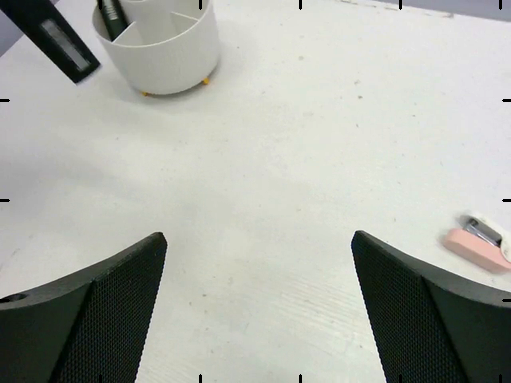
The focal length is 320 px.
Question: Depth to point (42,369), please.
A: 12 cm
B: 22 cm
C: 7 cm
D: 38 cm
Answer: C

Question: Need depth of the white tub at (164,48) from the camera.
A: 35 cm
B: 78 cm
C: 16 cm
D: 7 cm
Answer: A

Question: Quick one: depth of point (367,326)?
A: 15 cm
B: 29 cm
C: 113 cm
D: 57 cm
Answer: B

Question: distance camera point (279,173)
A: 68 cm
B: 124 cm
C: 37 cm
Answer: C

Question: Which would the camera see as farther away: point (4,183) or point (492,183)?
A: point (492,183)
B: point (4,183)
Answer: B

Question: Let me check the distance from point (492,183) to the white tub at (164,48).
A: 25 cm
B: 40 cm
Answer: B

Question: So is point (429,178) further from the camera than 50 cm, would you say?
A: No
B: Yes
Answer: A

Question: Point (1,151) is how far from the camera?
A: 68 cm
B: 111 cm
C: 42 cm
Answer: C

